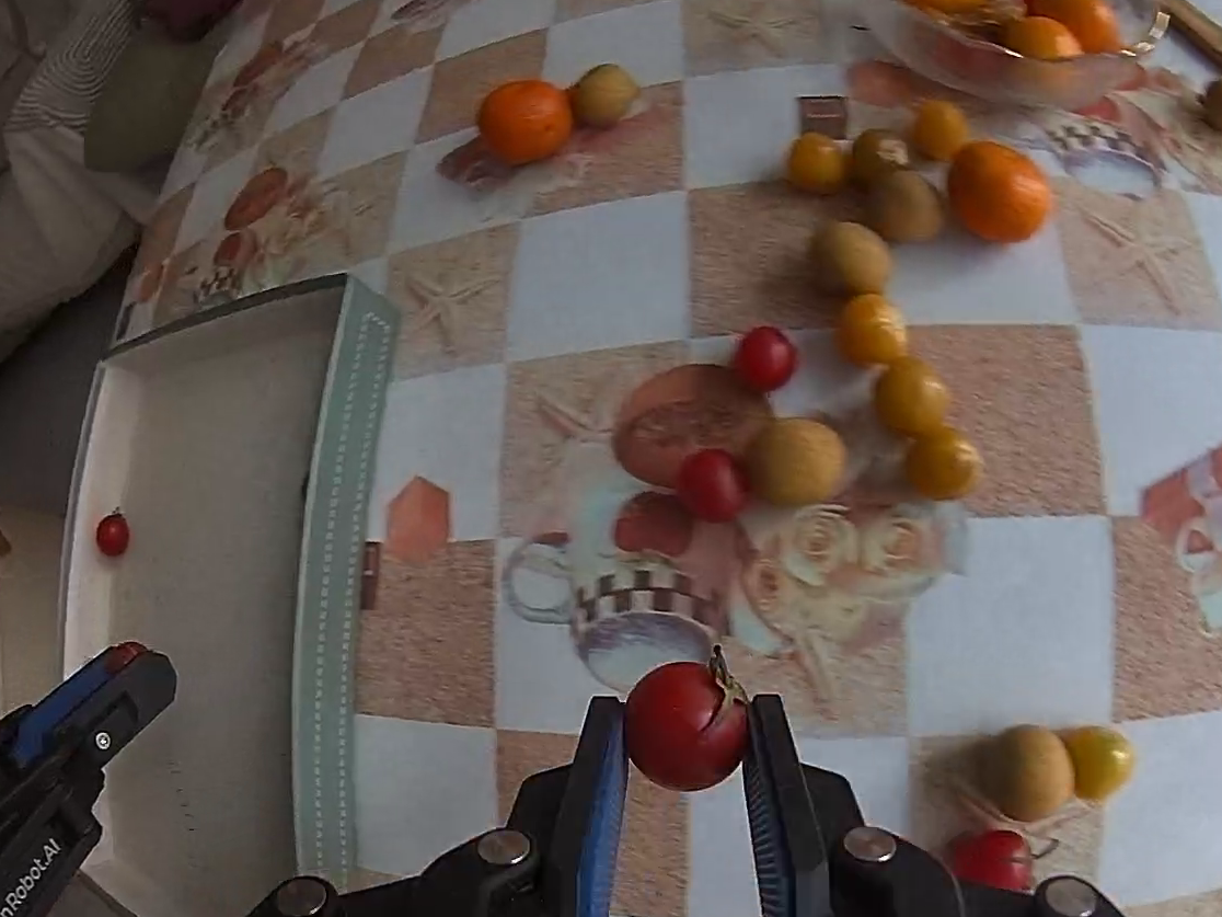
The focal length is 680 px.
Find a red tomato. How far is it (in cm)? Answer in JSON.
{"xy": [682, 719], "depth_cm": 10.5}
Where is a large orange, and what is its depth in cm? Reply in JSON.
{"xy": [999, 194], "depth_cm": 17.1}
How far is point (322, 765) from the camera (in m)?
0.208
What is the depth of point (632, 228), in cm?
22.8
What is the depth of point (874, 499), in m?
0.197
